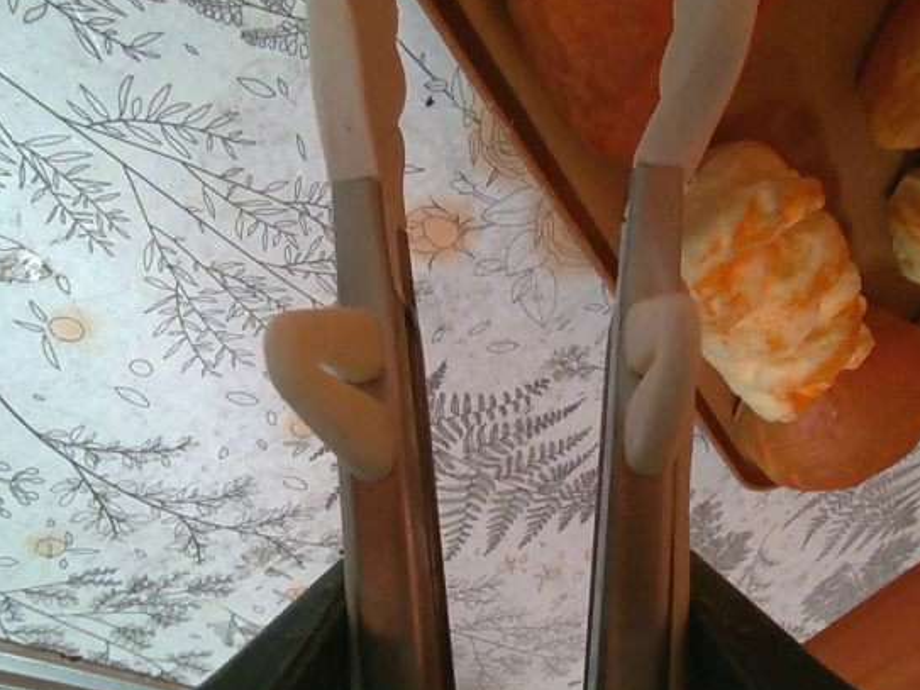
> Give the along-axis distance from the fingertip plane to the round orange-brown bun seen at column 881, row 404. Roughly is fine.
6 inches.
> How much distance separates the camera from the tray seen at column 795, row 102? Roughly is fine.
9 inches.
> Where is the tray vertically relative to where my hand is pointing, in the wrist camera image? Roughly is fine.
Up 2 inches.
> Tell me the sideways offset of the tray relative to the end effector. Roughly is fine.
Right 4 inches.
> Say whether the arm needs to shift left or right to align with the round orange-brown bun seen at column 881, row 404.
Right.
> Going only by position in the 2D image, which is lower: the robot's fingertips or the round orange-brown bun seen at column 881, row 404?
The robot's fingertips.
